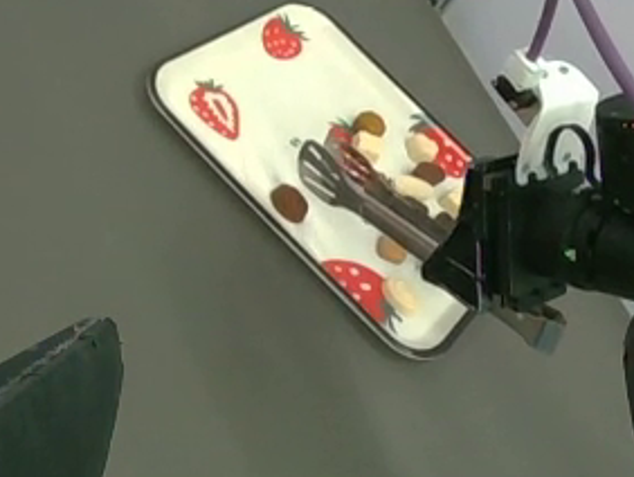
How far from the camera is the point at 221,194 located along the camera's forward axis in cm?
74.3

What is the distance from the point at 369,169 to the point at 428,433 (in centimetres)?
25.7

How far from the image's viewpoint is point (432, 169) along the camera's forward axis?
0.867 metres

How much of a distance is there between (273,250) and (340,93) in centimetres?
22.3

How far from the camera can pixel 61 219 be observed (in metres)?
0.661

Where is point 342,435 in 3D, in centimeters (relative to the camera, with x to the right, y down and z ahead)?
(2.0, 14.9, 66.8)

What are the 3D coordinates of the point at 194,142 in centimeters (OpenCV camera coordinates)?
(-10.4, -8.1, 75.3)

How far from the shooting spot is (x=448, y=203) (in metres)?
0.855

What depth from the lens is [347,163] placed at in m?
0.826

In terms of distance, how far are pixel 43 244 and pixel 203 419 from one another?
0.561 feet

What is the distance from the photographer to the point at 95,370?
0.138 meters

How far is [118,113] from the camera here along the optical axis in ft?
2.433

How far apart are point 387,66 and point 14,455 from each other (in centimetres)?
87.4

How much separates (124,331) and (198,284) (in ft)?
0.245

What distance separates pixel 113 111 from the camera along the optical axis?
739 millimetres

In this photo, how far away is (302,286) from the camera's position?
72.9 cm

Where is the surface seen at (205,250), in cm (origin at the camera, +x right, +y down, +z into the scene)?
(-8.8, 1.0, 70.5)

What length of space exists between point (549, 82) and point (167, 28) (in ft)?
1.399
